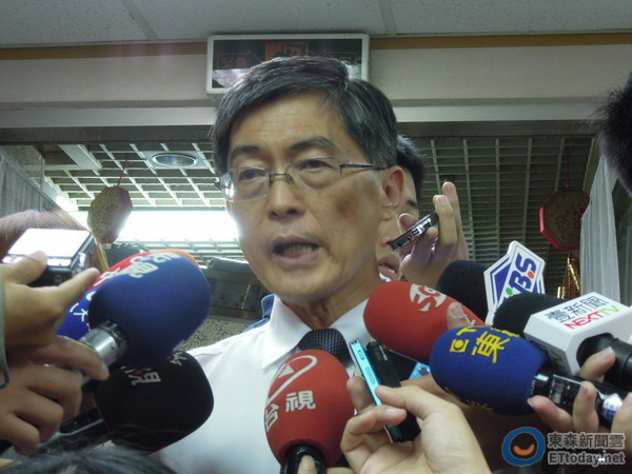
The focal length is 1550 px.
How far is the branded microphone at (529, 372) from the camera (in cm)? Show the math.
Opposite edges: (431, 349), (616, 413)
Real size parallel to the image plane ~ 17.0 cm
Size in the image = sqrt((616 - 431)**2 + (413 - 349)**2) = 196 px
Depth = focal length * real size / size in the image = 1550 * 17.0 / 196 = 134.4 cm
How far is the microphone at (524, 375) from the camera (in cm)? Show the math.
Opposite edges: (431, 349), (617, 411)
Real size parallel to the image plane ~ 17.0 cm
Size in the image = sqrt((617 - 431)**2 + (411 - 349)**2) = 196 px
Depth = focal length * real size / size in the image = 1550 * 17.0 / 196 = 134.4 cm
